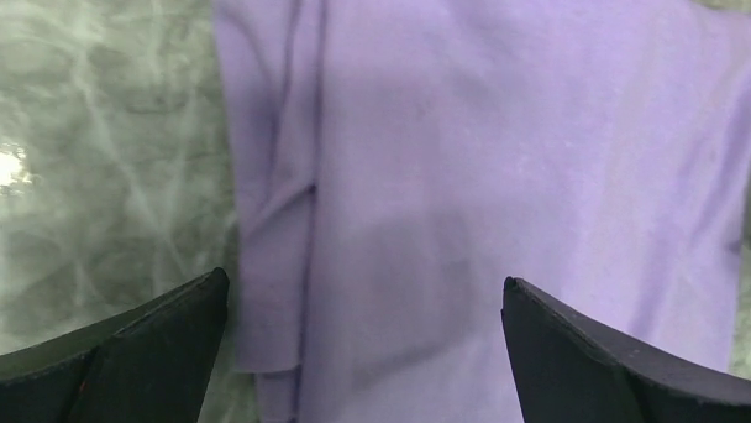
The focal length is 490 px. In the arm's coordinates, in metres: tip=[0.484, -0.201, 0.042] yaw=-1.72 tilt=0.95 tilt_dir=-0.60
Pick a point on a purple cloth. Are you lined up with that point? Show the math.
Purple cloth: at (463, 113)
Going straight down, the gripper lands at: (353, 282)
Offset right in the image ≈ 0.038 m
Offset up in the image ≈ 0.056 m
Image right, in the arm's axes = (cos(yaw), sin(yaw)) = (cos(-1.72), sin(-1.72)) = (-0.149, -0.989)
Image up, in the arm's axes = (-sin(yaw), cos(yaw)) = (0.989, -0.149)
Move = offset right · image right + offset up · image up = 0.038 · (-0.149, -0.989) + 0.056 · (0.989, -0.149) = (0.050, -0.046) m
New position = tip + move = (0.484, -0.201) + (0.050, -0.046) = (0.534, -0.247) m
Distance to move = √(0.050² + (-0.046)²) = 0.068 m
Lined up (within 0.02 m)? 0.068 ≥ 0.02, so no
